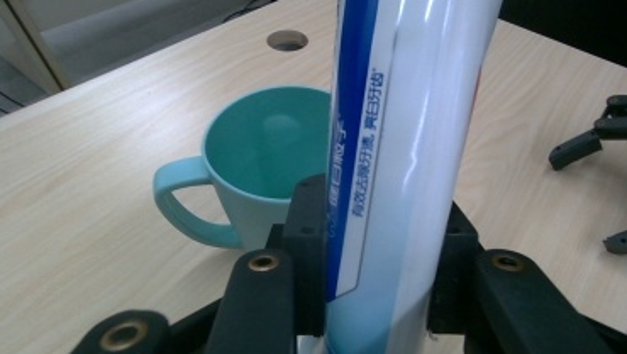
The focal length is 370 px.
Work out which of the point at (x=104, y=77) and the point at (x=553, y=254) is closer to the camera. The point at (x=553, y=254).
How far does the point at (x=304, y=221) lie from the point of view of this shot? Approximately 82 mm.
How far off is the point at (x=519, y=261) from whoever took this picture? Approximately 73 mm.
